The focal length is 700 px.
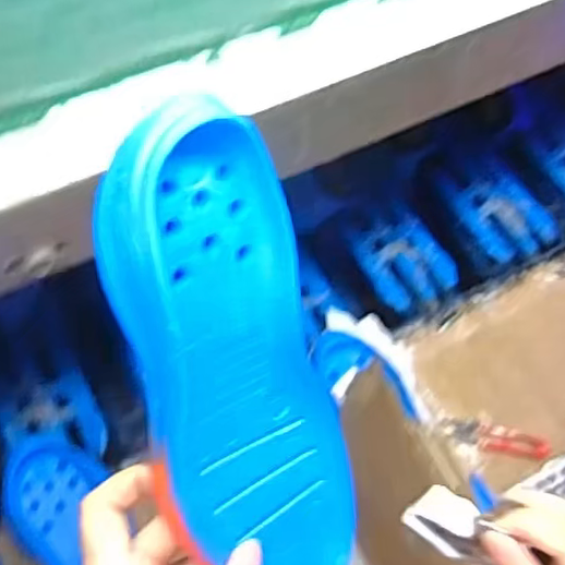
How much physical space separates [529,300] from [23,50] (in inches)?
21.65

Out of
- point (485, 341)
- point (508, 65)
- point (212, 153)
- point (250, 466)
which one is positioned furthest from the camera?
point (485, 341)

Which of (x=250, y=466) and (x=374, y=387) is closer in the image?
(x=250, y=466)

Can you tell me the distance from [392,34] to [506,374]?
41.1 centimetres

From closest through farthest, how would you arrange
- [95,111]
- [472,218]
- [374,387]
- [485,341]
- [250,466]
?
[250,466]
[95,111]
[374,387]
[485,341]
[472,218]

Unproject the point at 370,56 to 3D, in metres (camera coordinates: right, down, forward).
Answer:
(0.049, -0.126, 0.392)

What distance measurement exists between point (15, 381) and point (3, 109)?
0.433m

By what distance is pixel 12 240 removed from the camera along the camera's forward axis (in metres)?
0.361

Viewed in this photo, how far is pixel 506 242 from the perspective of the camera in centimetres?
82.5

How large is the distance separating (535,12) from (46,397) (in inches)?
21.99

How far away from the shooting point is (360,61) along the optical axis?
15.35 inches

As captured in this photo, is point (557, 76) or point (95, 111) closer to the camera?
point (95, 111)

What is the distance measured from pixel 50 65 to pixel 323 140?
0.158 meters

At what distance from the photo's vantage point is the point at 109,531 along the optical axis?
0.988 ft

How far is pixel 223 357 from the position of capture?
1.002 ft

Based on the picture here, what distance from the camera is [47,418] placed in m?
0.703

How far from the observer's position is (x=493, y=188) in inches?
33.54

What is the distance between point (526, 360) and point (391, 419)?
246 millimetres

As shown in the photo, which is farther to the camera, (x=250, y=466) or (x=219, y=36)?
(x=219, y=36)

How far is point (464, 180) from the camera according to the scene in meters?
0.866

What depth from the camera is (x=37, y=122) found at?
0.359m

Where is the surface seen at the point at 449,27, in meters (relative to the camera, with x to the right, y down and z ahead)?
(0.097, -0.147, 0.407)

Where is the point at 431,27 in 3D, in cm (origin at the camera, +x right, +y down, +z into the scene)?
(8.6, -14.7, 40.6)
